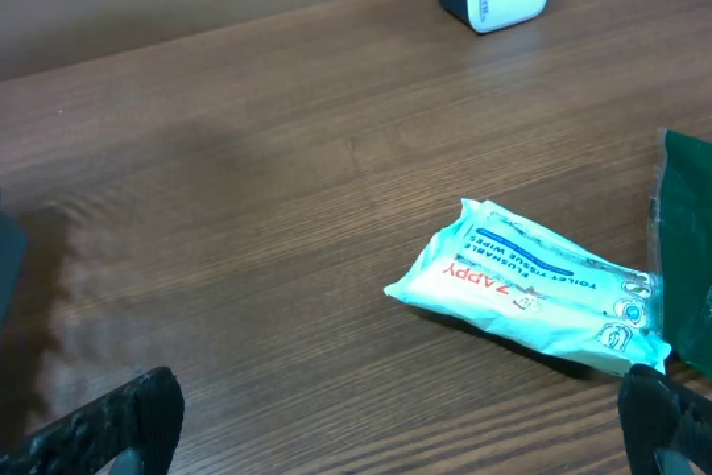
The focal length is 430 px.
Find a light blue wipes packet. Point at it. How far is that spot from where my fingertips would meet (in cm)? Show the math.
Where the fingertips would meet: pixel (399, 390), depth ≈ 9.5 cm
Light blue wipes packet: pixel (500, 275), depth ≈ 19.4 cm
Ahead = object depth − fingertip depth = 19.4 − 9.5 = 9.9 cm
Right of the fingertips ≈ 4.4 cm
Down from the fingertips ≈ -1.7 cm
Total distance = √(ahead² + right² + down²) = √(9.9² + 4.4² + (-1.7)²) = 11.0 cm
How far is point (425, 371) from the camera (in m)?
0.20
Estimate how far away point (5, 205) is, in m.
0.33
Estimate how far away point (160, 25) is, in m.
0.48
